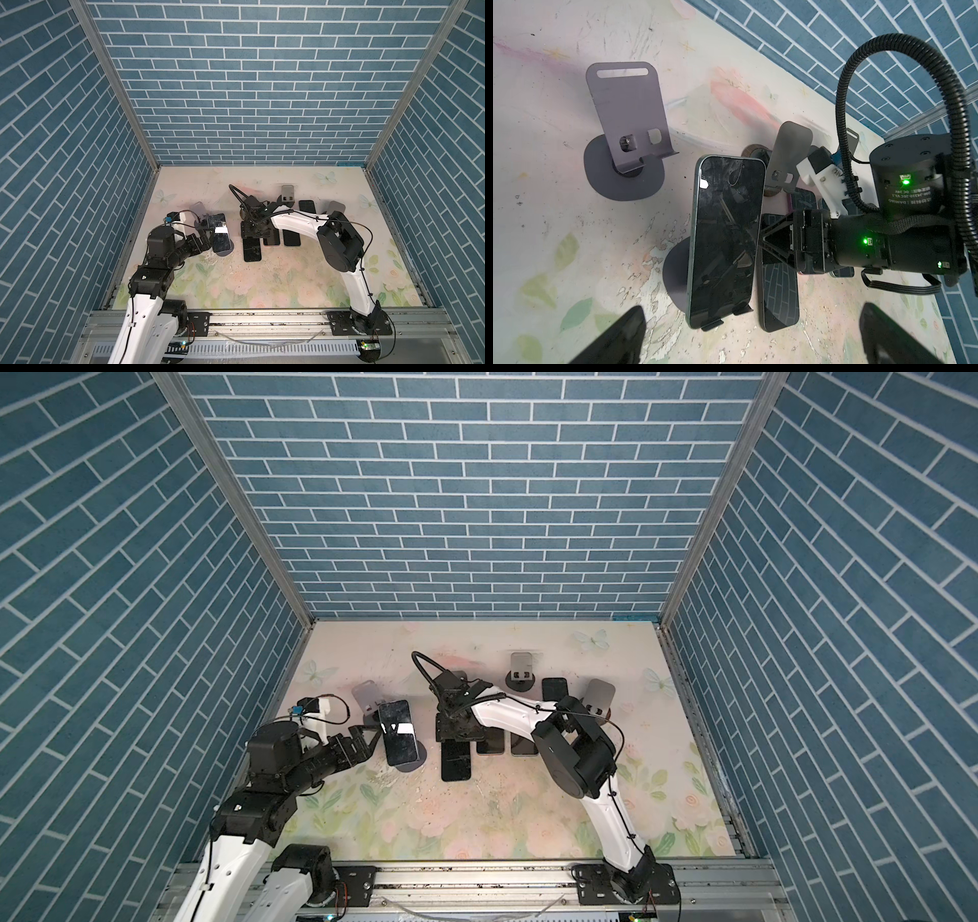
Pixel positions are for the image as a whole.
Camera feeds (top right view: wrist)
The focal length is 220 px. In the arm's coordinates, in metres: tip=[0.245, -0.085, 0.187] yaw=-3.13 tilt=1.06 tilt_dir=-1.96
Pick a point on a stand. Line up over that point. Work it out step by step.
Stand: pixel (674, 271)
Where the gripper would land: (646, 310)
Error right in the image ≈ 0.024 m
Error up in the image ≈ 0.037 m
Image right, in the arm's axes = (cos(yaw), sin(yaw)) = (cos(-3.13), sin(-3.13)) = (-1.000, -0.012)
Image up, in the arm's axes = (-sin(yaw), cos(yaw)) = (0.012, -1.000)
Move = error right × image right + error up × image up = 0.024 × (-1.000, -0.012) + 0.037 × (0.012, -1.000) = (-0.024, -0.037) m
New position = tip + move = (0.245, -0.085) + (-0.024, -0.037) = (0.221, -0.122) m
Distance to move = √((-0.024)² + (-0.037)²) = 0.044 m
Lined up already (within 0.02 m)? 0.044 ≥ 0.02, so no
